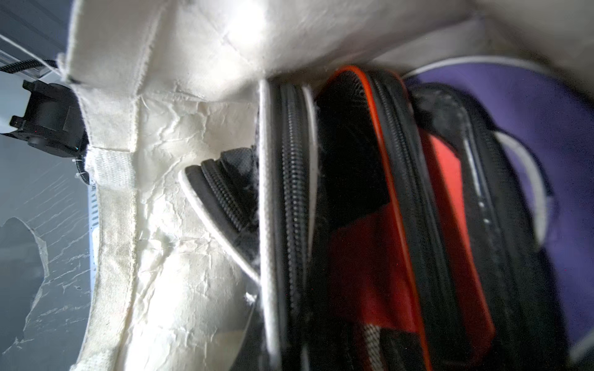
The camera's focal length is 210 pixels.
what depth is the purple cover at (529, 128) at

7 cm

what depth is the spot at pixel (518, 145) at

7 cm

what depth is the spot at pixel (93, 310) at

14 cm

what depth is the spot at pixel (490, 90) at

8 cm

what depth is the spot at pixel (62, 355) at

35 cm

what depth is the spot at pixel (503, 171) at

7 cm

